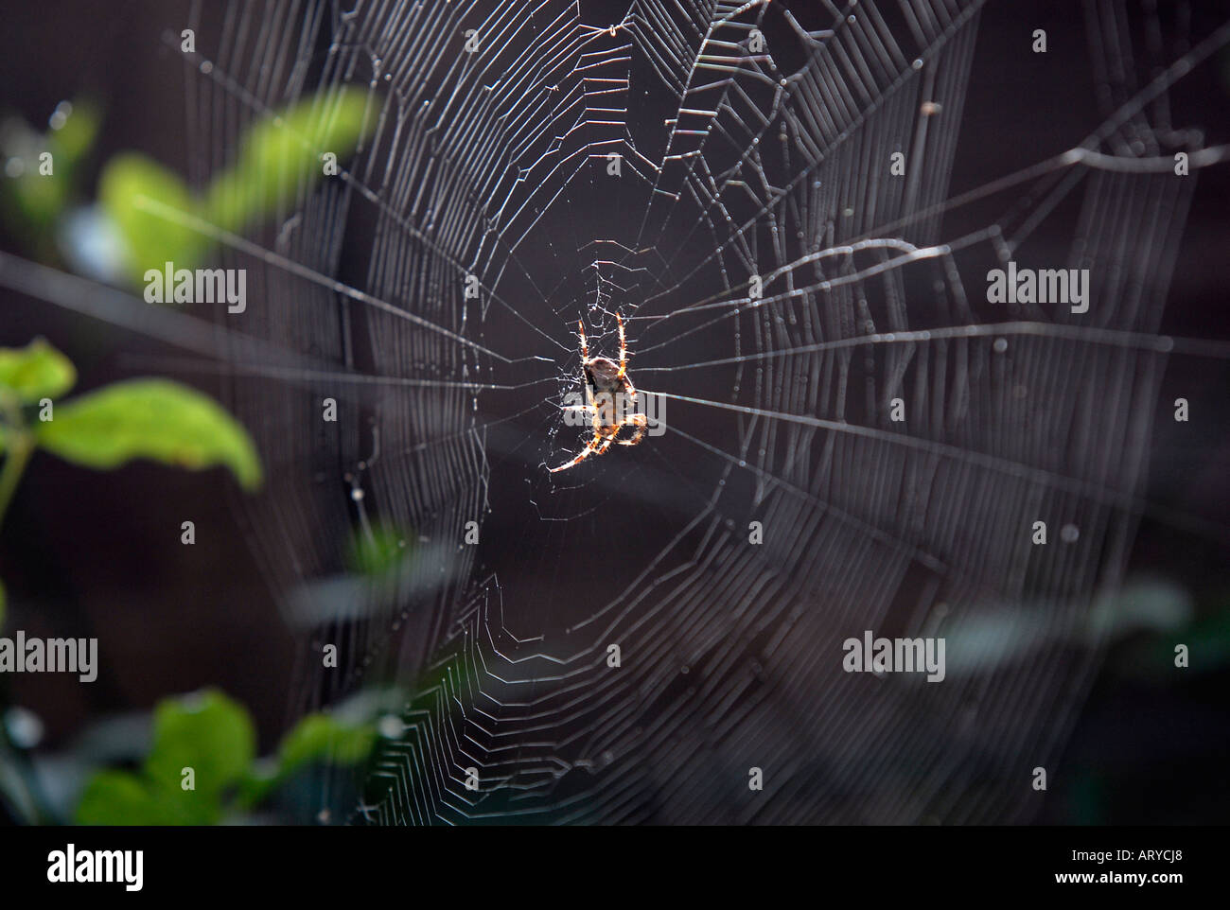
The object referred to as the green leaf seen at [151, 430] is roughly 3.8cm long.
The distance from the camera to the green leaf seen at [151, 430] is 20.1cm.
